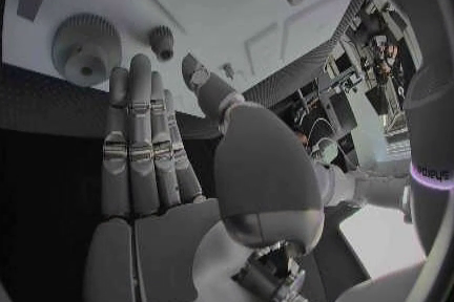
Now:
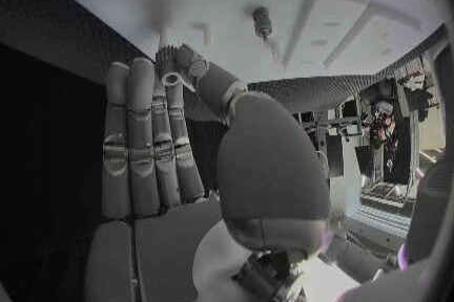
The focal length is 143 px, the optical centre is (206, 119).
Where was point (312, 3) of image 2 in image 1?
[250, 48]
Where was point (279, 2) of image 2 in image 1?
[233, 56]
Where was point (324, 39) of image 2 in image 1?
[269, 53]
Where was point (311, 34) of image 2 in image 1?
[259, 57]
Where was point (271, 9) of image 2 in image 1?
[231, 60]
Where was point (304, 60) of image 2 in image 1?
[265, 67]
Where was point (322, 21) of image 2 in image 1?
[260, 49]
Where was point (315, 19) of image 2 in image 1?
[256, 51]
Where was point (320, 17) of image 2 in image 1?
[258, 49]
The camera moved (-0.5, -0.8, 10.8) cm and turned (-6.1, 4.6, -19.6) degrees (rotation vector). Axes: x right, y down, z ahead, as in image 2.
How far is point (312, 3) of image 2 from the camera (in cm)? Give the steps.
Match in image 1: (250, 48)
Lens distortion: too large to triangulate
Estimated depth ≈ 7.4 cm
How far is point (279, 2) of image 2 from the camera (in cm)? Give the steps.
Match in image 1: (233, 56)
Lens distortion: too large to triangulate
Estimated depth ≈ 8.7 cm
